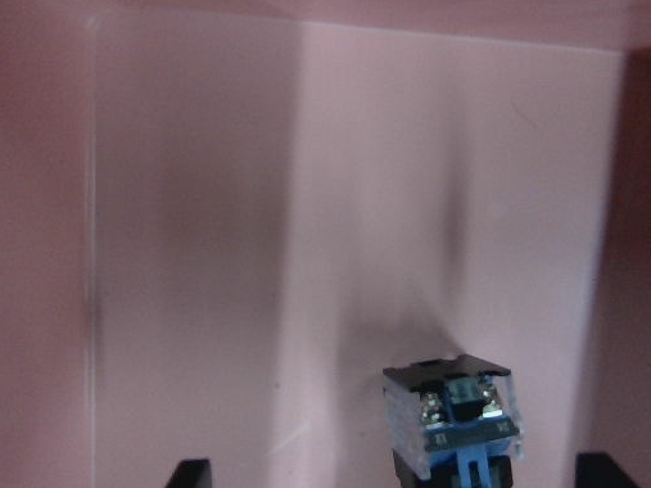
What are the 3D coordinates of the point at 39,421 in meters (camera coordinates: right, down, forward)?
(-0.079, 0.049, 0.165)

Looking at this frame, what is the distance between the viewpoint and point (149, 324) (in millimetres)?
187

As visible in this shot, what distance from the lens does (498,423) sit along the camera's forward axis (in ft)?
0.526

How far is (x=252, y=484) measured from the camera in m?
0.198

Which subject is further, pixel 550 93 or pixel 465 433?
pixel 550 93

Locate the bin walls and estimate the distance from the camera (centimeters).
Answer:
[10,266], 14.9 centimeters

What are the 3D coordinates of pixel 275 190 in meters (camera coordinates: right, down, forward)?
(-0.015, -0.016, 0.183)

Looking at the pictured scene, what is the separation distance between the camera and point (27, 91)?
150mm

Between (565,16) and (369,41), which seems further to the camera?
(369,41)

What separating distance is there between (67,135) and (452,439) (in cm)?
13.4

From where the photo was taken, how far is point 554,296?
0.191 m

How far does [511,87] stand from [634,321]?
0.087 metres

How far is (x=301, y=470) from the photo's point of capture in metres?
0.197

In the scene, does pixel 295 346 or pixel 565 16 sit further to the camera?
pixel 295 346

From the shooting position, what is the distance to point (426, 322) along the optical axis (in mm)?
192

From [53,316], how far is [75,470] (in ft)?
0.175

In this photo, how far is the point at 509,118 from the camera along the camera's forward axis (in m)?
0.182
